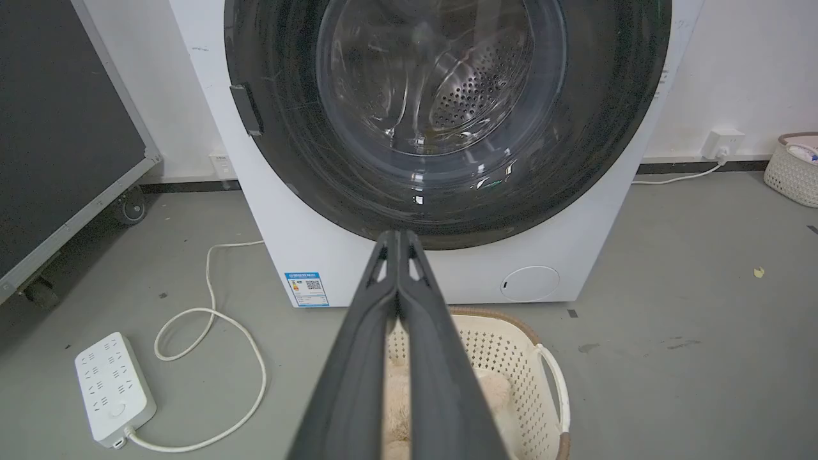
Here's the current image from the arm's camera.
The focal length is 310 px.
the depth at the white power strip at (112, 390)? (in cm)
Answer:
55.2 centimetres
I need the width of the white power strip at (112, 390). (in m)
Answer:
0.109 metres
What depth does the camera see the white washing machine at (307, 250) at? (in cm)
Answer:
56.2 centimetres
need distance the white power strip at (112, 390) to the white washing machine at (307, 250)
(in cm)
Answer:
45.4 centimetres
